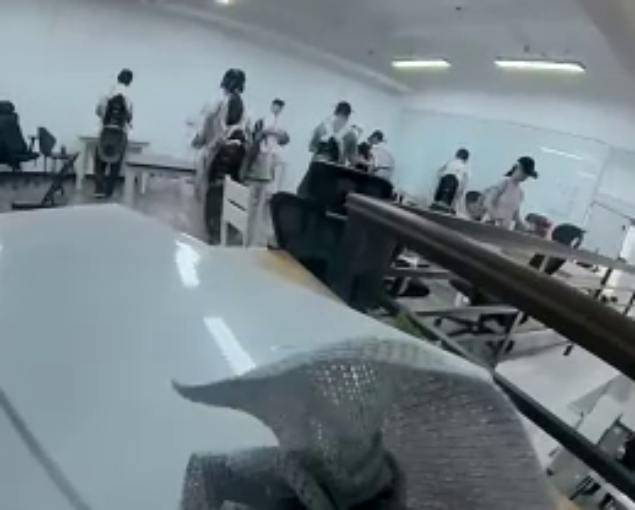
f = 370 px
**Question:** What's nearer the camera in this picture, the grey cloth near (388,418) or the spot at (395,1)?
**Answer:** grey cloth near (388,418)

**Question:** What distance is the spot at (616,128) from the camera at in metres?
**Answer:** 3.91

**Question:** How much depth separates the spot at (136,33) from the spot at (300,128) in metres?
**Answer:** 1.36

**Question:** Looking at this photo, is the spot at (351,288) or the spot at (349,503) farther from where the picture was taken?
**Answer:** spot at (351,288)

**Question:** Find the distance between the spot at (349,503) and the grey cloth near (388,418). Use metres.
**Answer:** 0.03

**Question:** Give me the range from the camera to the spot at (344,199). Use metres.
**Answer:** 1.27

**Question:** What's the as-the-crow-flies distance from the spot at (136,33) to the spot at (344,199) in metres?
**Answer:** 5.41

